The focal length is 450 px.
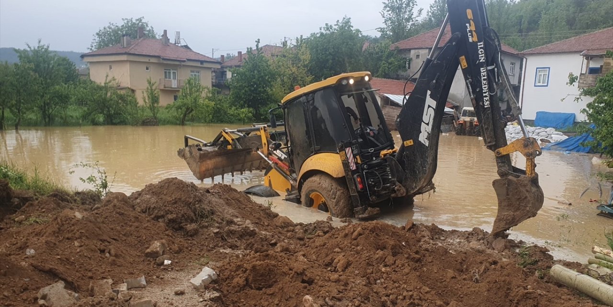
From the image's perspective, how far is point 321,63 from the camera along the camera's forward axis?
39531mm

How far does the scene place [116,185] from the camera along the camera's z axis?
424 inches

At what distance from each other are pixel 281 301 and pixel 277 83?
3177 cm

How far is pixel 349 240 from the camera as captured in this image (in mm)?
4867

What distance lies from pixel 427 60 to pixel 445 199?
4.16 m

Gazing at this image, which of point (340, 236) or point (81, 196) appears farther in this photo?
point (81, 196)

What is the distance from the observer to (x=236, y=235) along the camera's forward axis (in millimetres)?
5402

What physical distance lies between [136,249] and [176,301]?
3.85 ft

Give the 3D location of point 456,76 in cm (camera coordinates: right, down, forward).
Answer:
(1121, -570, 3362)

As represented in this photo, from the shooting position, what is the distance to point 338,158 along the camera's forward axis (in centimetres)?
727

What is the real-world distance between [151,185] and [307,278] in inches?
138

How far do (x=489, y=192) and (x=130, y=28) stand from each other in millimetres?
60763

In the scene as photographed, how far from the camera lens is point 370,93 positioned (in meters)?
7.83

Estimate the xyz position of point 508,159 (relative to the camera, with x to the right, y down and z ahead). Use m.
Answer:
(2.50, 0.07, 5.56)

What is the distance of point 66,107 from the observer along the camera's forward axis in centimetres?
2812

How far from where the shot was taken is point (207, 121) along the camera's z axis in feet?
105

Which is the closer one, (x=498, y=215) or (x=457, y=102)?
(x=498, y=215)

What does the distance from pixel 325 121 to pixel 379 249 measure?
318 cm

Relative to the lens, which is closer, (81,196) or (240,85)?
(81,196)

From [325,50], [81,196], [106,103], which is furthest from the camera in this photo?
[325,50]

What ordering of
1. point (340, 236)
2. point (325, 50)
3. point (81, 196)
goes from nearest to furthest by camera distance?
point (340, 236), point (81, 196), point (325, 50)

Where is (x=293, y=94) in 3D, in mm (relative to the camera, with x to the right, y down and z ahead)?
(-232, -1034, 7941)

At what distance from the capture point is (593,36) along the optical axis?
28984 millimetres
